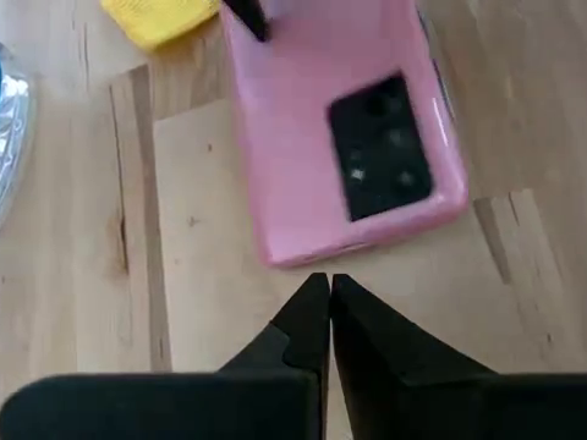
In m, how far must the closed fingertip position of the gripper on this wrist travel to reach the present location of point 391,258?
0.035

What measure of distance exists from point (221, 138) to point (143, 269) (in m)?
0.063

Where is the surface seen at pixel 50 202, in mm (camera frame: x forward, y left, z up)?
(186, 114, 8)

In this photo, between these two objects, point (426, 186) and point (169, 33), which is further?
point (169, 33)

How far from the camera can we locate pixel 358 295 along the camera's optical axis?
0.291ft

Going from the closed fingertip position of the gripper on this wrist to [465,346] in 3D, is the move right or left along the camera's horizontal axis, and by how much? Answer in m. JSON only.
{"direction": "right", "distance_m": 0.043}

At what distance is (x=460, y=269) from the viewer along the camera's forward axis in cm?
12.7

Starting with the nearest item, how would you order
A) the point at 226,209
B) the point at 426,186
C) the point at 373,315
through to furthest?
the point at 373,315 < the point at 426,186 < the point at 226,209

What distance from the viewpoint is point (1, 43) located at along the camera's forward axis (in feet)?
0.654

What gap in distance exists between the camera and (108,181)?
17.8 cm

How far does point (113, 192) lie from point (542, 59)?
17.6cm

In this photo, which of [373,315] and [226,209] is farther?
[226,209]

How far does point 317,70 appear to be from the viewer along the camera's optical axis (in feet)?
0.432

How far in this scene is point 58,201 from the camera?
0.606 ft

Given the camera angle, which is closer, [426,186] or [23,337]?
[426,186]

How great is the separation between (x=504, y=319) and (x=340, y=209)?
6.1 centimetres

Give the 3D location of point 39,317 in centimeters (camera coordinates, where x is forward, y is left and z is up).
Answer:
(17.3, 11.2, -4.3)

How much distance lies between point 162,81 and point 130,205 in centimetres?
5.9

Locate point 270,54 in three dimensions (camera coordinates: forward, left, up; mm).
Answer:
(139, 8, 58)

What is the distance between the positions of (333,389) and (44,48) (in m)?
0.222

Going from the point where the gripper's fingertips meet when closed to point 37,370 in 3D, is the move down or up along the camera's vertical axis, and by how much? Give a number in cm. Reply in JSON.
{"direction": "down", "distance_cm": 4.5}

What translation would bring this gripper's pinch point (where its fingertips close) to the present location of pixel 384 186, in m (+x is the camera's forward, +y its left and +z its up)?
(0.010, -0.017, 0.030)

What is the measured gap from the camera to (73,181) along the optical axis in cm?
18.4

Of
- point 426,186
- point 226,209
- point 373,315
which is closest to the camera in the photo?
point 373,315

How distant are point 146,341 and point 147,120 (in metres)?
0.096

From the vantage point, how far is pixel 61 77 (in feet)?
0.661

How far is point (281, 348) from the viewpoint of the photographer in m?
0.064
